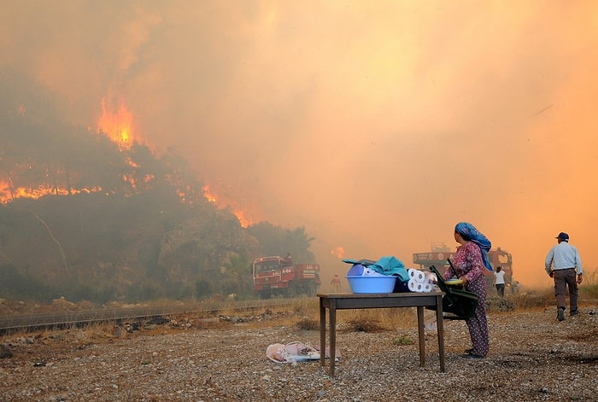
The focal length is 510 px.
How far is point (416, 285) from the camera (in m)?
6.773
